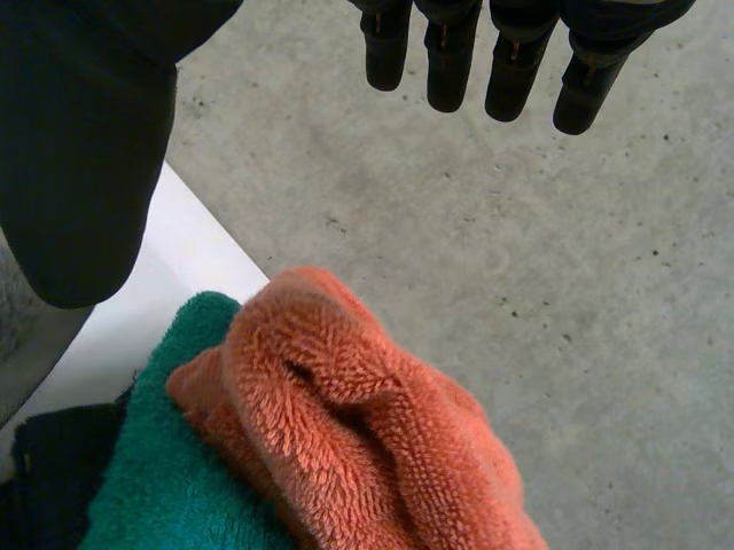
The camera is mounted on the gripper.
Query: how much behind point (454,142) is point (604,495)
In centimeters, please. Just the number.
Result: 9.1
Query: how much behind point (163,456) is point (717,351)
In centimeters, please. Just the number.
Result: 42.2
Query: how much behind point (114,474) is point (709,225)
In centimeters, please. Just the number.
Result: 39.2
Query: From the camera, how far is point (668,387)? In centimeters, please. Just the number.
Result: 57.3
